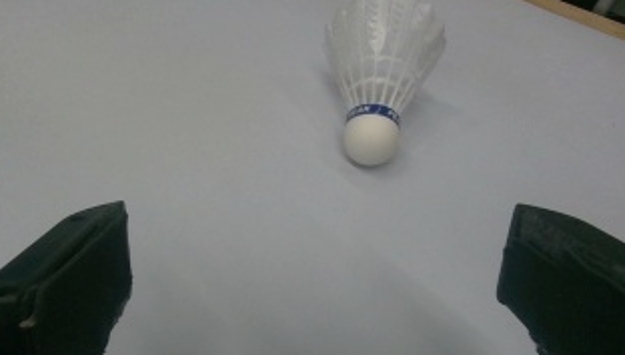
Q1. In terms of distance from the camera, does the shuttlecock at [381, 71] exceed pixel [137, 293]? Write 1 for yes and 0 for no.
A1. 1

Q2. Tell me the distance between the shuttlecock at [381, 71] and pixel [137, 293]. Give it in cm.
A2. roughly 14.7 cm

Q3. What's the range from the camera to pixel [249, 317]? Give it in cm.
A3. Maybe 15.1 cm.

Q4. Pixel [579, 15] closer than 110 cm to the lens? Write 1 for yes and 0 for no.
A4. 1

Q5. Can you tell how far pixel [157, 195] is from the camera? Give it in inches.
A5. Looks like 7.2 in.

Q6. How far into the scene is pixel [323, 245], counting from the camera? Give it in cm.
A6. 17.9 cm from the camera.

